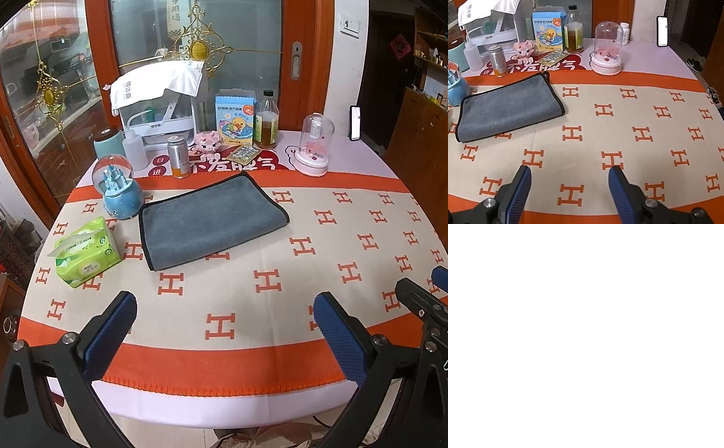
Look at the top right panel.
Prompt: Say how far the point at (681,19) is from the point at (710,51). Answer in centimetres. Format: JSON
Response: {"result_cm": 123.1}

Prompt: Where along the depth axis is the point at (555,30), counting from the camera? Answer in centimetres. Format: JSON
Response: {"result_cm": 62.6}

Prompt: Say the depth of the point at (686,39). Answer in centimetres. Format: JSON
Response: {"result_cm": 274.8}

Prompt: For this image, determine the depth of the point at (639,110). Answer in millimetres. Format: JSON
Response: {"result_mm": 473}

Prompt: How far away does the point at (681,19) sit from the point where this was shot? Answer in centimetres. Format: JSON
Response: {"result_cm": 256.4}

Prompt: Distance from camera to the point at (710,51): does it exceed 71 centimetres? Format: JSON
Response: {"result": true}

